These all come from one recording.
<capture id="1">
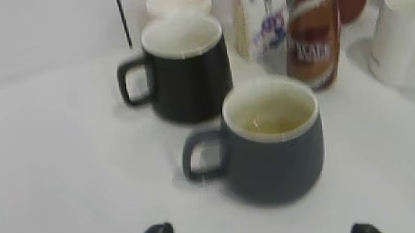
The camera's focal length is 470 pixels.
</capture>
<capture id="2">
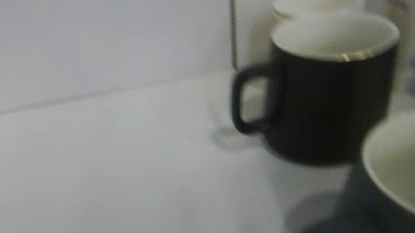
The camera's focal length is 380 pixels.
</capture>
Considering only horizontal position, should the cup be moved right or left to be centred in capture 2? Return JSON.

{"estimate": "left"}

